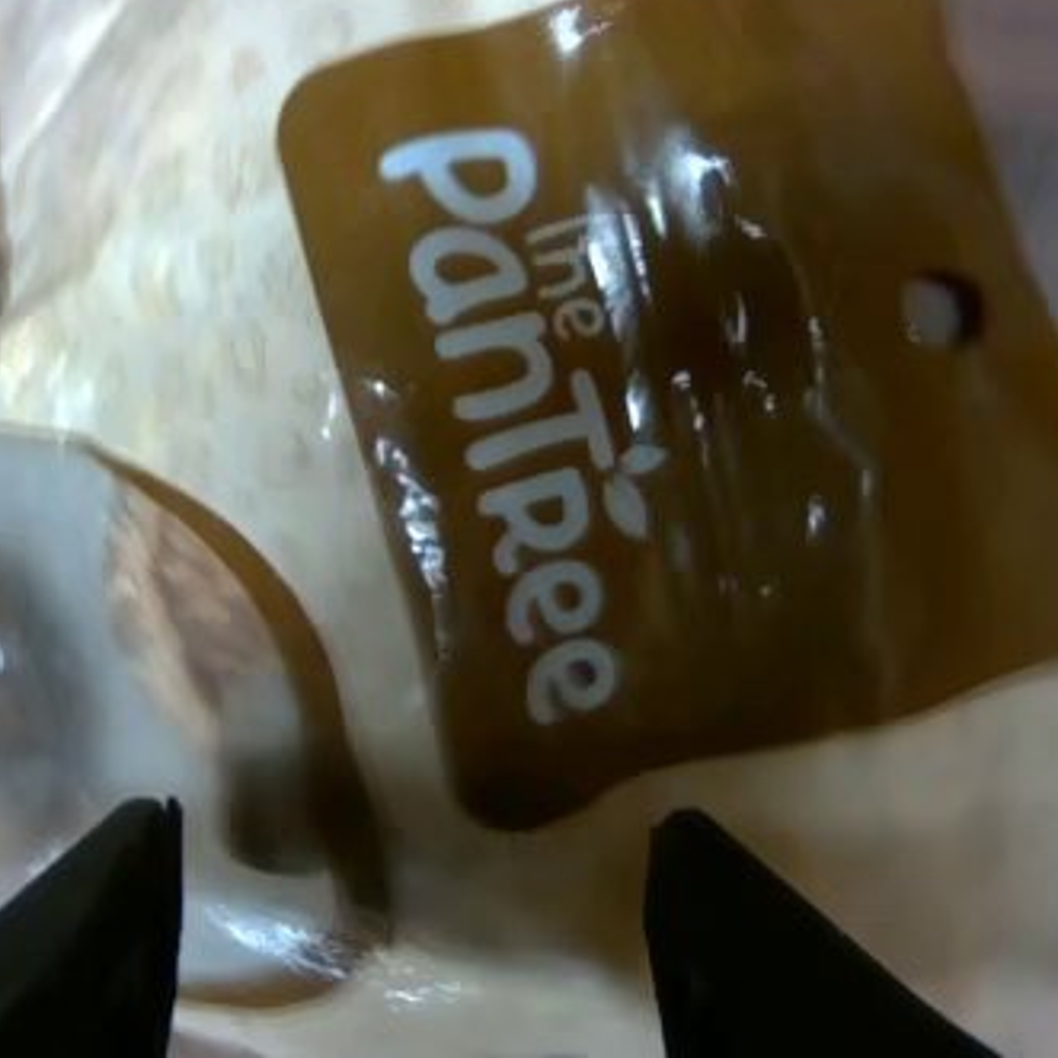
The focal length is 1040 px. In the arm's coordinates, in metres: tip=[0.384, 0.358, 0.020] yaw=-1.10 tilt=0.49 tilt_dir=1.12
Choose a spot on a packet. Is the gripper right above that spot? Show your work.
Packet: pixel (522, 324)
Going straight down, the gripper lands at: (472, 798)
Gap right in the picture: about 0.005 m
Gap up in the picture: about 0.050 m
Picture right, in the arm's axes = (cos(yaw), sin(yaw)) = (cos(-1.10), sin(-1.10)) = (0.454, -0.891)
Picture up, in the arm's axes = (-sin(yaw), cos(yaw)) = (0.891, 0.454)
Move = gap right * picture right + gap up * picture up = 0.005 * (0.454, -0.891) + 0.050 * (0.891, 0.454) = (0.047, 0.018) m
New position = tip + move = (0.384, 0.358) + (0.047, 0.018) = (0.431, 0.376) m
Distance to move = sqrt(0.047^2 + 0.018^2) = 0.050 m
Lined up (within 0.02 m)? 0.050 >= 0.02, so no
